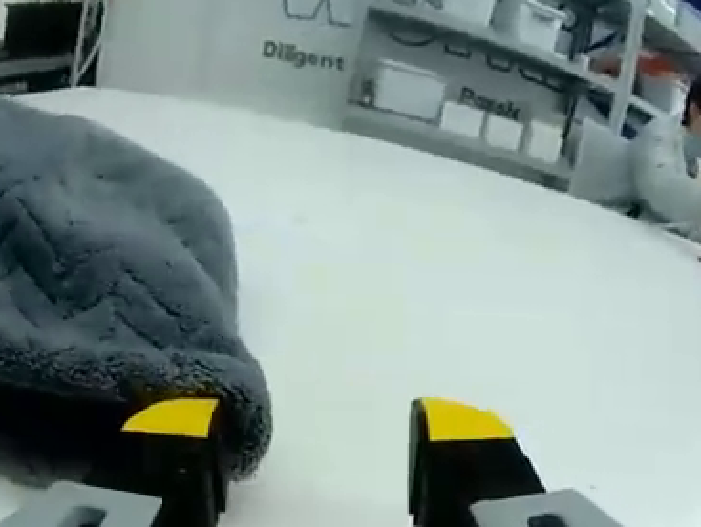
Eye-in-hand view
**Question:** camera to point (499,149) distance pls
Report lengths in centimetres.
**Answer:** Roughly 208 centimetres from the viewpoint.

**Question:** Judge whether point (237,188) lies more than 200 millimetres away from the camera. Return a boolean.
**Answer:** true

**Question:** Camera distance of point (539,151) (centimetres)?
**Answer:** About 218 centimetres.

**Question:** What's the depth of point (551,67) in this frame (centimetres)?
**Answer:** Its depth is about 226 centimetres.

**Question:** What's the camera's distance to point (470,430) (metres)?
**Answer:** 0.09 metres.

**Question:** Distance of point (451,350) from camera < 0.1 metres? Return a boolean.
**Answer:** false

